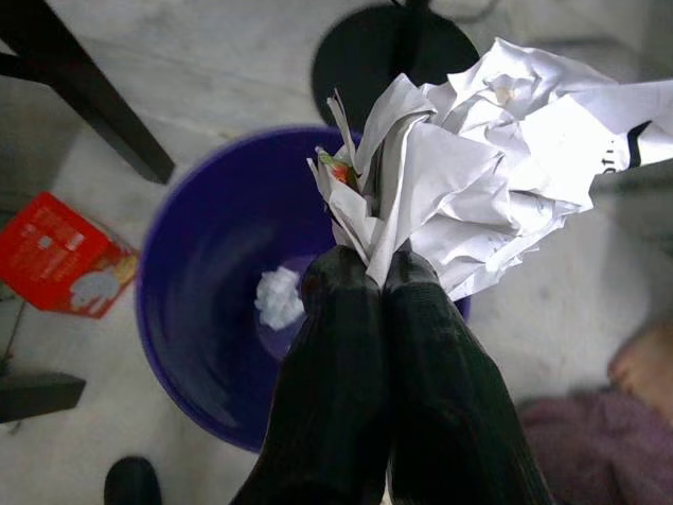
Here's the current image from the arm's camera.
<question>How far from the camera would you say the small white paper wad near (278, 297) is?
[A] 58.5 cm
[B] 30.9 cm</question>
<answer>[A] 58.5 cm</answer>
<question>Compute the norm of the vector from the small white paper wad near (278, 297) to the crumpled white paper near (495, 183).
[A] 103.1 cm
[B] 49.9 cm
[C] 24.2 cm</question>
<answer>[B] 49.9 cm</answer>
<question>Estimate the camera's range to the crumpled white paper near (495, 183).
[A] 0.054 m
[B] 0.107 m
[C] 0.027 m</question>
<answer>[B] 0.107 m</answer>
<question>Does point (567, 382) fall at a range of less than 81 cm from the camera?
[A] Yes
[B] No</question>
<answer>[A] Yes</answer>
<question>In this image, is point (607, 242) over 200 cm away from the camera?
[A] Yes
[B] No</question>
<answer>[B] No</answer>
